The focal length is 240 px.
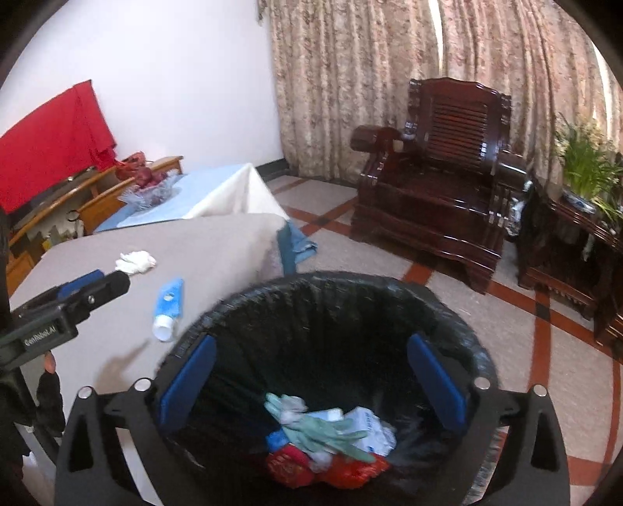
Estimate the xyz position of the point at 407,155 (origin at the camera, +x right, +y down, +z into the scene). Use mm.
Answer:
(588, -685, 1288)

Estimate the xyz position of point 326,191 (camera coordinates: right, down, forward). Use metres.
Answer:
(0.125, -0.648, 2.018)

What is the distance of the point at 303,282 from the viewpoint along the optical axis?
293 mm

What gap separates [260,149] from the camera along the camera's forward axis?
2.33 meters

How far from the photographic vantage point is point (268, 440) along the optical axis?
30.2 cm

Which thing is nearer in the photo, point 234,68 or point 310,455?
point 310,455

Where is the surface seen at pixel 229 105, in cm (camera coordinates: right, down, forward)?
(-79.4, -153.9, 182.7)

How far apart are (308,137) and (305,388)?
89.59 inches

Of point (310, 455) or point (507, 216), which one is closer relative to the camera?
point (310, 455)

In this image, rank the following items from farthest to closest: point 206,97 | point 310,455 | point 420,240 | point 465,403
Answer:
1. point 206,97
2. point 420,240
3. point 310,455
4. point 465,403

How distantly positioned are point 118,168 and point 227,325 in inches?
62.78

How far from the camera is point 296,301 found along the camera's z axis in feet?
0.97

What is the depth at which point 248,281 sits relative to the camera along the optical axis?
15.68 inches

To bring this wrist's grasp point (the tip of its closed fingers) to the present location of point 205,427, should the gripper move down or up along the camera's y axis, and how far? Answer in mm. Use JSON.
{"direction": "down", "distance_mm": 147}

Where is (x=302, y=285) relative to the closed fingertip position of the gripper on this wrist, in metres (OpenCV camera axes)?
(-0.013, -0.012, 0.163)

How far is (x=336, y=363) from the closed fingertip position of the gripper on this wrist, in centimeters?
24.5

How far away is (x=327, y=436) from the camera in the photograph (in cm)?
29.4

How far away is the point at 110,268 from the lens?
0.43 m

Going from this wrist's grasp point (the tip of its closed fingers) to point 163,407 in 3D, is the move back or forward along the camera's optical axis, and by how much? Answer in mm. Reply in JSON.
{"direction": "back", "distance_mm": 69}

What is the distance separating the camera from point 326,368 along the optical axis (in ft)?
1.16

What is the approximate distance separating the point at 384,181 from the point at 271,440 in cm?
110.2

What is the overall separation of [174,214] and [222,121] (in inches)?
70.42

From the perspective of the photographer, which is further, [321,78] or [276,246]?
[321,78]

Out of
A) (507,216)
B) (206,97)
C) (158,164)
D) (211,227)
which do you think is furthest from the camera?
(206,97)

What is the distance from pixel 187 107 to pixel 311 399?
7.396 feet

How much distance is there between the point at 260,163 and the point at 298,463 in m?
2.62

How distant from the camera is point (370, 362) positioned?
12.29 inches
